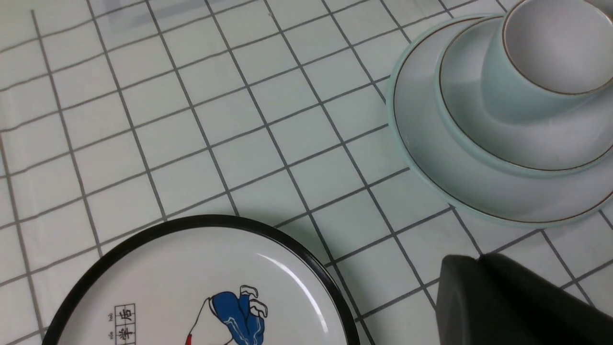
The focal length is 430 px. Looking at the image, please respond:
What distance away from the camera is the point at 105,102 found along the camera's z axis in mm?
343

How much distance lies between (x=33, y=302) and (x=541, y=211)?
0.345 m

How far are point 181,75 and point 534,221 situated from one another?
286 millimetres

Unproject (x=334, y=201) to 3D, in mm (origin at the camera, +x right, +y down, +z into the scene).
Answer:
(20, 17, 313)

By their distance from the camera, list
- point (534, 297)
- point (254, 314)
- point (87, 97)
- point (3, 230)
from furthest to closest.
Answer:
1. point (87, 97)
2. point (3, 230)
3. point (254, 314)
4. point (534, 297)

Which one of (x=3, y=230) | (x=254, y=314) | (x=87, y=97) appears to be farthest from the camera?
(x=87, y=97)

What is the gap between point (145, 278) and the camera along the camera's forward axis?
0.926ft

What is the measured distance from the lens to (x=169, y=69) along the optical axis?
0.356 metres

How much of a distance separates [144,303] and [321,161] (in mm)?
155

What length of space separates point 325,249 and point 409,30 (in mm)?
206

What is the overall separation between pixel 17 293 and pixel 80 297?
57 mm

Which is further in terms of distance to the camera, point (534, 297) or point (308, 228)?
point (308, 228)

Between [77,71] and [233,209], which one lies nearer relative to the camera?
[233,209]

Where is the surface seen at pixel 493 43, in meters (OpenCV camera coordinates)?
(0.119, -0.086, 0.279)

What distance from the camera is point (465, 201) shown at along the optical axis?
0.295 m

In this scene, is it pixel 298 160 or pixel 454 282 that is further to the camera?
pixel 298 160

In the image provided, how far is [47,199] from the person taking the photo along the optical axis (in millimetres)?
311

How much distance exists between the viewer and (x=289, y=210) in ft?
1.018

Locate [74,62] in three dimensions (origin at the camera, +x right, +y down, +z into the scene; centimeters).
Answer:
(-19.2, -9.5, 35.8)

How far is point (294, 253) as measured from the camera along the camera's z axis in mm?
276

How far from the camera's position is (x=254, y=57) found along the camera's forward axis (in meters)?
0.362

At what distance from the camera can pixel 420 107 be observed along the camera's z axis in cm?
32.7

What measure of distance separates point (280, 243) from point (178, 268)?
70 mm
